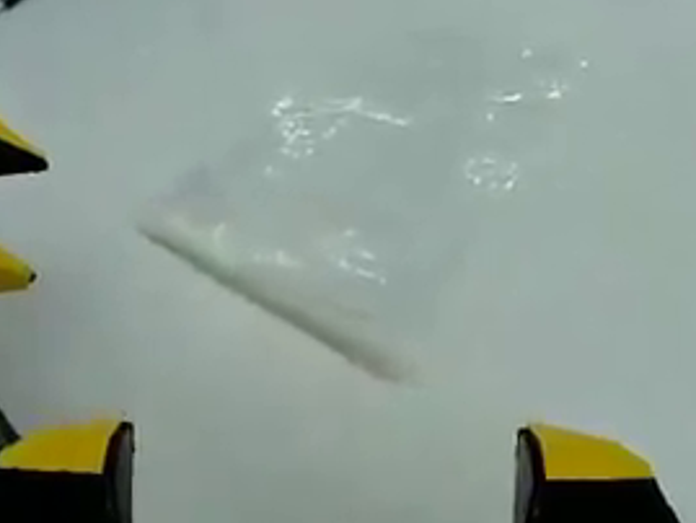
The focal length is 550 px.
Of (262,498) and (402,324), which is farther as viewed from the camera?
(402,324)

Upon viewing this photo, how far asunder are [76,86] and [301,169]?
1.002 ft

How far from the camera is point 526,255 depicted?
227 millimetres

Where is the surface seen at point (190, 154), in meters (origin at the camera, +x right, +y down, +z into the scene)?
(-0.100, -0.066, 0.332)

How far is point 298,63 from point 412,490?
0.318 meters

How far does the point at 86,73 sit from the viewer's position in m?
0.475

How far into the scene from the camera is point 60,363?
9.17 inches

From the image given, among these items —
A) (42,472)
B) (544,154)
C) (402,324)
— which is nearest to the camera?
(42,472)

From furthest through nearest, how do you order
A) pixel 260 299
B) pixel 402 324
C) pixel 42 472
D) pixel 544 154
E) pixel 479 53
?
pixel 479 53 > pixel 544 154 > pixel 260 299 > pixel 402 324 > pixel 42 472

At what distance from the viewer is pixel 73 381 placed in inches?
8.85

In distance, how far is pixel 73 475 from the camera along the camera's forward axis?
8.7 centimetres

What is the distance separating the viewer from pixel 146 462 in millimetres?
194

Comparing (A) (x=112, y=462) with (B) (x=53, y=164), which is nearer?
(A) (x=112, y=462)

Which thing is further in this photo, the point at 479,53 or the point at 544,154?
the point at 479,53

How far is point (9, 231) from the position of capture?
31.5 centimetres

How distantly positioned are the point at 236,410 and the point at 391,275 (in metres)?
0.086

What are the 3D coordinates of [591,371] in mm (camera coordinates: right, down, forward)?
(89, 43, 185)

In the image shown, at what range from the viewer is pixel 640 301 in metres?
0.197

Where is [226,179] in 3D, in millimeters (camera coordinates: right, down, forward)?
(-70, -46, 306)

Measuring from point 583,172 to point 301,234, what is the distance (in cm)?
14.3

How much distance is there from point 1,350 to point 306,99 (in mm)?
246

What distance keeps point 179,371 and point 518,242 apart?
0.155 m

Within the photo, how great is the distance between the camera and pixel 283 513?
0.173 meters
